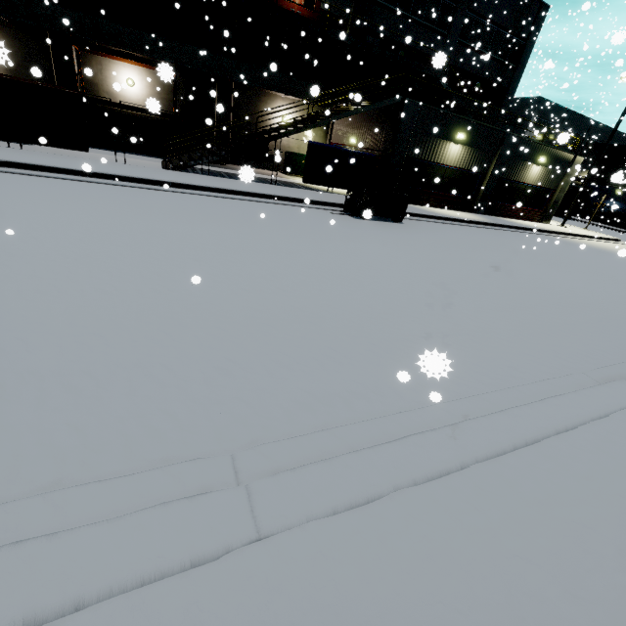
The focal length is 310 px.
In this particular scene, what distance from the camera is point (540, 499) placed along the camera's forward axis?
229 cm

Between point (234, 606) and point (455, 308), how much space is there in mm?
5686

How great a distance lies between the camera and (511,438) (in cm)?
271

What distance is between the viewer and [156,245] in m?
6.05

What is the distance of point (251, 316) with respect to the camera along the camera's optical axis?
432 centimetres

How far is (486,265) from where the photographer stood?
9.64m

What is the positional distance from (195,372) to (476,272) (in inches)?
321

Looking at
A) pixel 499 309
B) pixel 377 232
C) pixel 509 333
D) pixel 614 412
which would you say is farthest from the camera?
pixel 377 232

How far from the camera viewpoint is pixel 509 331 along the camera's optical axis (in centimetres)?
553

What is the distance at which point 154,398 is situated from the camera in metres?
2.78

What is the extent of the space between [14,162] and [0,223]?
5342 mm

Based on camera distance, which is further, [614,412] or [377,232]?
[377,232]

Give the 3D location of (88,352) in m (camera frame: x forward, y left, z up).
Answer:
(3.12, 2.23, -0.39)

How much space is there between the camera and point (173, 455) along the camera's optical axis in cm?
235

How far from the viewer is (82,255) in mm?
5020

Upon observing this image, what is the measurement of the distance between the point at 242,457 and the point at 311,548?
84 cm

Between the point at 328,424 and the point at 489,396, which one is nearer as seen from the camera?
the point at 328,424

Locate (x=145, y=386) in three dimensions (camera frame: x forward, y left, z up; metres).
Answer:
(2.87, 1.54, -0.68)

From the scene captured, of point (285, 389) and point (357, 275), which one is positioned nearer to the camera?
point (285, 389)

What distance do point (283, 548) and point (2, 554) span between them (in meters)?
1.31

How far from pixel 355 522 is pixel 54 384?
2707 mm

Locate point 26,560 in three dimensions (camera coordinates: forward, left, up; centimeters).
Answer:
(144, 132, -114)

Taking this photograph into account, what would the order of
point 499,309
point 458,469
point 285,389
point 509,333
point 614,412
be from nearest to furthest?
point 458,469, point 285,389, point 614,412, point 509,333, point 499,309
